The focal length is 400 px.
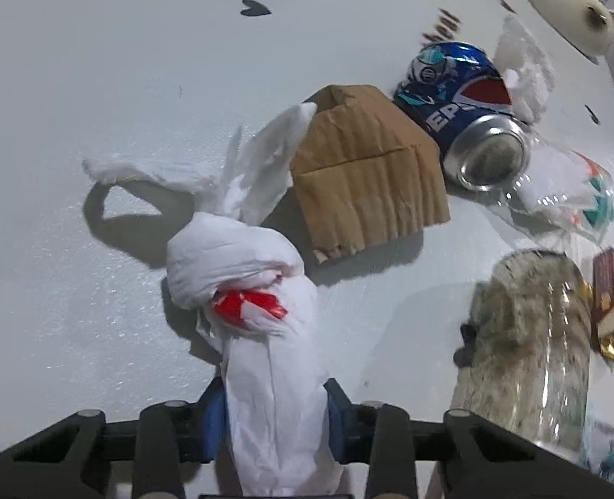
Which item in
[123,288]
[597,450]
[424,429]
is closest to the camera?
[424,429]

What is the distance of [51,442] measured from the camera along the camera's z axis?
0.231 ft

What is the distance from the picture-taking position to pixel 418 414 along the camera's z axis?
0.622ft

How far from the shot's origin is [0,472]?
0.049 meters

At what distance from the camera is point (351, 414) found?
10.5cm

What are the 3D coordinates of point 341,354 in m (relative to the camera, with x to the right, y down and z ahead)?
(0.017, 0.051, 0.187)

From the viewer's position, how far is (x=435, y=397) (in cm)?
19.6

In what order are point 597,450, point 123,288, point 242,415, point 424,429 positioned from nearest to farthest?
point 424,429 < point 242,415 < point 123,288 < point 597,450

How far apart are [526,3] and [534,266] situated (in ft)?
1.953

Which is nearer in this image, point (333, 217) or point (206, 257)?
point (206, 257)

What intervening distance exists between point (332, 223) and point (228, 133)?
0.282 ft

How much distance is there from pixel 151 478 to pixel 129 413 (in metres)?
0.100

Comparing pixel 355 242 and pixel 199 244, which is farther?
pixel 355 242

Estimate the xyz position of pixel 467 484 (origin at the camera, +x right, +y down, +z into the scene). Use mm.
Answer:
(31, 42, 59)

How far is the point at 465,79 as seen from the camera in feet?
0.781

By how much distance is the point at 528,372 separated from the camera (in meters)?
0.156

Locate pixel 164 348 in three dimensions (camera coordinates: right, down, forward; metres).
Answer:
(-0.062, 0.043, 0.162)

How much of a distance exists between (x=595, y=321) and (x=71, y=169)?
385 millimetres

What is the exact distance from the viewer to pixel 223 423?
116 millimetres

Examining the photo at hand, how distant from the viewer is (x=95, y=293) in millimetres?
159

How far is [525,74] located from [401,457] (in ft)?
1.120

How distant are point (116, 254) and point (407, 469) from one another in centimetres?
15.4

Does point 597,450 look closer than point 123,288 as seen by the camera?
No
